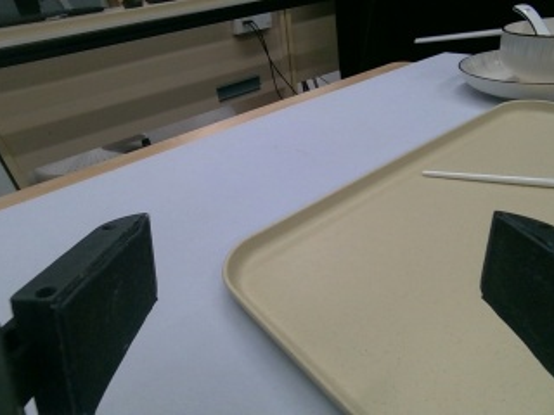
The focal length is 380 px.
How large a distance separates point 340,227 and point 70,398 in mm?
212

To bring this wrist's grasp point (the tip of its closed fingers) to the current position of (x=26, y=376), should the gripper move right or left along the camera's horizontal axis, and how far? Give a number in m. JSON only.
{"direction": "left", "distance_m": 0.050}

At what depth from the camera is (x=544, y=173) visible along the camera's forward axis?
283mm

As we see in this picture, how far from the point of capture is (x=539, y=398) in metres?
0.146

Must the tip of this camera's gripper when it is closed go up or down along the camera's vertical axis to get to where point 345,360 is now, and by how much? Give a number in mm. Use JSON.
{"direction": "down", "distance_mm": 64}

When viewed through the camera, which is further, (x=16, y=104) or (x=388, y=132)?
(x=16, y=104)

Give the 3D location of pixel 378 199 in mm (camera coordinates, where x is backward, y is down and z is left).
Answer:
(-282, -6, -76)

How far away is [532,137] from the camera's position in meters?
0.336

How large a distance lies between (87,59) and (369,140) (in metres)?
1.109

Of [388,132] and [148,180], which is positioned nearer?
[148,180]

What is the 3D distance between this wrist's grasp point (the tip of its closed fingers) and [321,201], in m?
0.161

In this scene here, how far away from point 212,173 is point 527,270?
30.4 cm

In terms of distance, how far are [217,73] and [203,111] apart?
5.93 inches

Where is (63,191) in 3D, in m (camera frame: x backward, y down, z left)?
(-0.367, -0.016, 0.211)

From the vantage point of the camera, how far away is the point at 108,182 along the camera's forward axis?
1.221 feet

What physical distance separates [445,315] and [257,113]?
438mm

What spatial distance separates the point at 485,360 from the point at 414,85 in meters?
0.448

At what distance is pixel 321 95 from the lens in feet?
1.750

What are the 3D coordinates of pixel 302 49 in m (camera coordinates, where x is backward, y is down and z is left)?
(-1.555, -0.659, -0.104)

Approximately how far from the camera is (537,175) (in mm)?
281

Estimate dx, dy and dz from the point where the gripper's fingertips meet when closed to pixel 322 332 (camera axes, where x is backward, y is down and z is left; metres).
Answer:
(-0.073, 0.056, -0.012)

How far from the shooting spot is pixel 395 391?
0.156 meters

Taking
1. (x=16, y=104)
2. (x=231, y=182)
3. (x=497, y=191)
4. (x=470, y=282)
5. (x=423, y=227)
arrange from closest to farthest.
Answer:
1. (x=470, y=282)
2. (x=423, y=227)
3. (x=497, y=191)
4. (x=231, y=182)
5. (x=16, y=104)

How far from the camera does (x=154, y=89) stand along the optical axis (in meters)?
1.303

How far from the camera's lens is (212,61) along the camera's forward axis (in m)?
1.377

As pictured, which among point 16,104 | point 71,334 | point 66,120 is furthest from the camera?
point 66,120

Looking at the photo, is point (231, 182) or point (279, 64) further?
point (279, 64)
